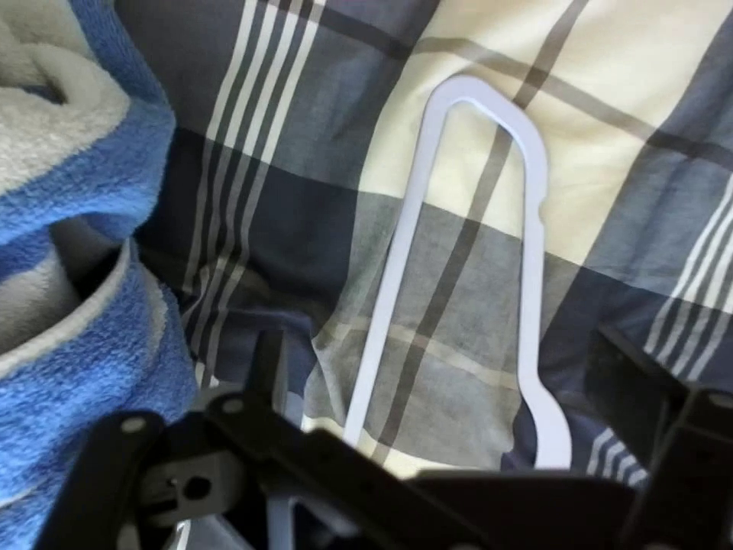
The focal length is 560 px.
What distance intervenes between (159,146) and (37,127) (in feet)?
0.185

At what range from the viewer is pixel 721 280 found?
1.084ft

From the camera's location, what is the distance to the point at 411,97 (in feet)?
0.957

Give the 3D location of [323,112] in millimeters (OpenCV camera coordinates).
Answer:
(-23, -85, 293)

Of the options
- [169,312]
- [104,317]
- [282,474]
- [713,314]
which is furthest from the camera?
[713,314]

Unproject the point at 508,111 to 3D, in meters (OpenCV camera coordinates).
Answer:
(0.072, -0.083, 0.291)

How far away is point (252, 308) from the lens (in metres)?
0.320

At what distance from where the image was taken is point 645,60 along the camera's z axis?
0.291 metres

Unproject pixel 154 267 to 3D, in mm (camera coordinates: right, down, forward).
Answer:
(-120, -4, 310)

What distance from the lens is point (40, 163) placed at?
0.553 feet

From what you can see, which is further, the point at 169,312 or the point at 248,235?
the point at 248,235

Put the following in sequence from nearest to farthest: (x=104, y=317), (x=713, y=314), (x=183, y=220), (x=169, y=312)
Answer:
(x=104, y=317)
(x=169, y=312)
(x=183, y=220)
(x=713, y=314)

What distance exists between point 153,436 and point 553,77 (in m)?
0.265

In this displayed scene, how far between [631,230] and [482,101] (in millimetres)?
111

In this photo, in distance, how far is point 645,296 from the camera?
332mm

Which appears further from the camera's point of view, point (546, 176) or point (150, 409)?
point (546, 176)

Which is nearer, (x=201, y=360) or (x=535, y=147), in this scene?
(x=535, y=147)

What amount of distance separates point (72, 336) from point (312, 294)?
0.475 feet

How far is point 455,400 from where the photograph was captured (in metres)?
0.346

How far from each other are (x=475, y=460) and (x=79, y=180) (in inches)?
11.26

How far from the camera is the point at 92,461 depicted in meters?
0.093

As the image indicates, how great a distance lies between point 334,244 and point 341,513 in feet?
0.785

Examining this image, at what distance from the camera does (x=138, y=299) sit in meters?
0.237
